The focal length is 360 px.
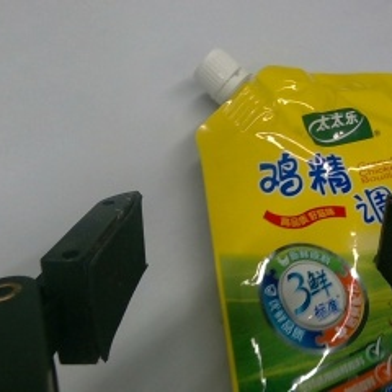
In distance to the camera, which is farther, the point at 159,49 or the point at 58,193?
the point at 159,49

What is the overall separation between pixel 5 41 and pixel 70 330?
178 mm

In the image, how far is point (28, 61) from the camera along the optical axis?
187mm

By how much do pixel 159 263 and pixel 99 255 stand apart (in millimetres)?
79

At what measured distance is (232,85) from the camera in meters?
0.168

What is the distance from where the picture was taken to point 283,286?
0.134 meters

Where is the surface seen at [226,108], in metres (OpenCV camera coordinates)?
(0.015, -0.041, 0.168)

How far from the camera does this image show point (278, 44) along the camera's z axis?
0.702 ft

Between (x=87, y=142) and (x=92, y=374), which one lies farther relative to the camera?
(x=87, y=142)

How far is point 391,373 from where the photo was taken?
0.381ft

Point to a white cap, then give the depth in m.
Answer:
(221, 74), 0.168 m

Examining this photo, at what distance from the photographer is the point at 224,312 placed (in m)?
0.127

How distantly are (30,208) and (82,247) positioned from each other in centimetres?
9.5

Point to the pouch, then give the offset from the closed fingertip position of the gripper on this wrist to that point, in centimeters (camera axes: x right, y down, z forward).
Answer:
(337, 221), offset (4.3, 0.4, 4.0)

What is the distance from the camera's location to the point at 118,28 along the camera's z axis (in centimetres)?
20.4

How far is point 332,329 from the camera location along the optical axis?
12.6cm

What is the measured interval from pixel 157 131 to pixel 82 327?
12.3 cm

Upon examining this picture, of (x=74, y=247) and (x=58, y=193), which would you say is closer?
(x=74, y=247)

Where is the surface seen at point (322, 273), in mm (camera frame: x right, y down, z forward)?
(51, 31, 137)
